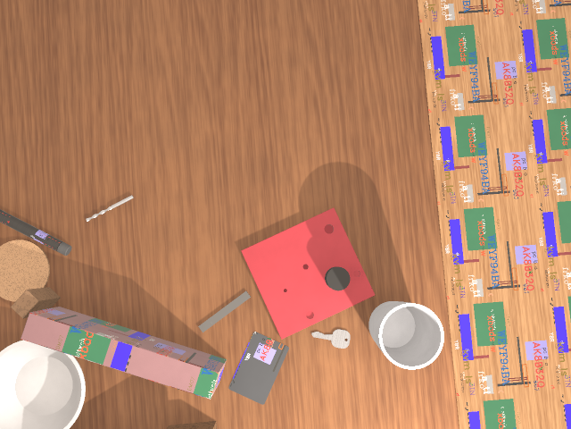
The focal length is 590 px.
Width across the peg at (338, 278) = 3 centimeters
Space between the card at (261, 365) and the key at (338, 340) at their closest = 4 centimeters
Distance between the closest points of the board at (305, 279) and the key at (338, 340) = 1 centimeter
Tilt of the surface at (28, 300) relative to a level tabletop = 1°
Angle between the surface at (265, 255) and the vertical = 90°
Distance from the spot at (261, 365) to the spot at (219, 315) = 9 centimeters
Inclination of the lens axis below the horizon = 85°
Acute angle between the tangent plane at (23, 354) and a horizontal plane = 50°
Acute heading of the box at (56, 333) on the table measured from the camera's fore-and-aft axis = 75°
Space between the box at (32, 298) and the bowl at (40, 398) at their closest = 3 centimeters
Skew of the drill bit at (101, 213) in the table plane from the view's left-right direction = 28°
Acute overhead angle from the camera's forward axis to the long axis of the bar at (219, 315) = 52°
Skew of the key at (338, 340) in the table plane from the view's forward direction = 82°
